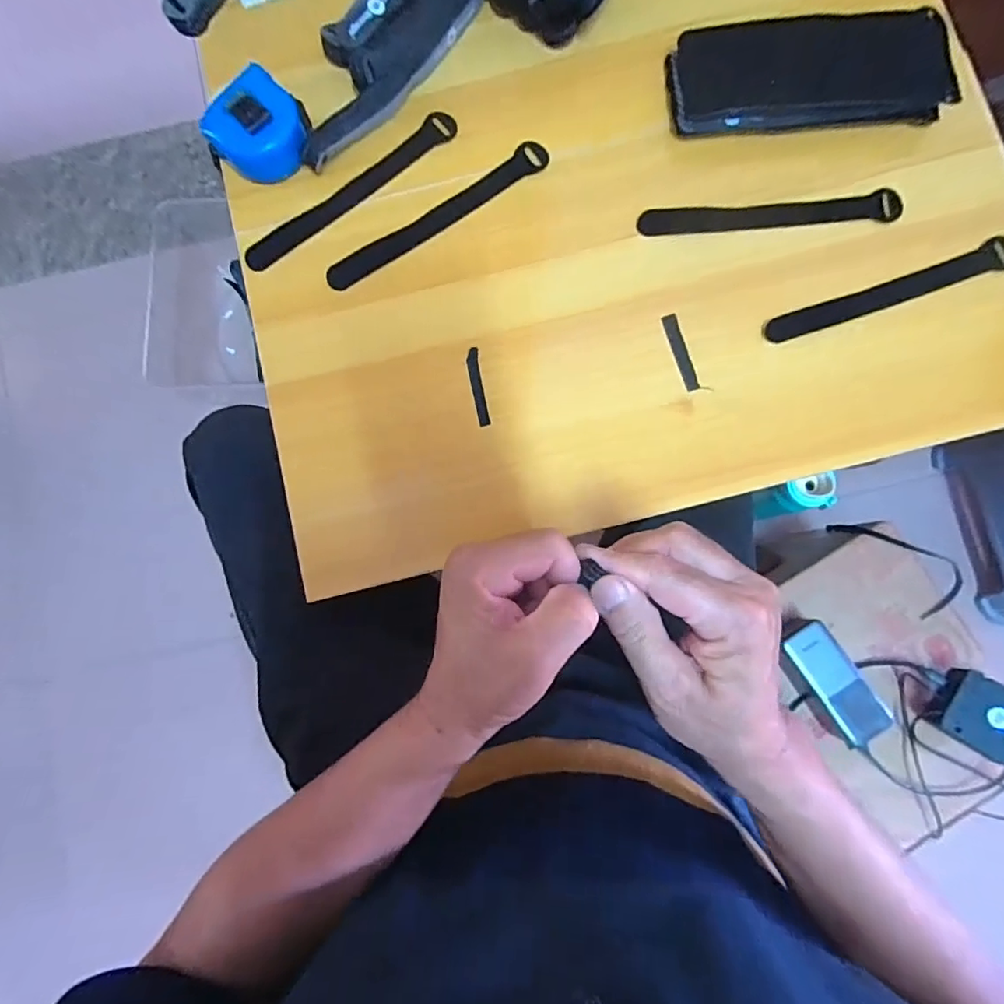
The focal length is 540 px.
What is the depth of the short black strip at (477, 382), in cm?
41.3
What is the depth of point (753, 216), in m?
0.418
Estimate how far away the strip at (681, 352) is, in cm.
41.2
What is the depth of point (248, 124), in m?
0.403
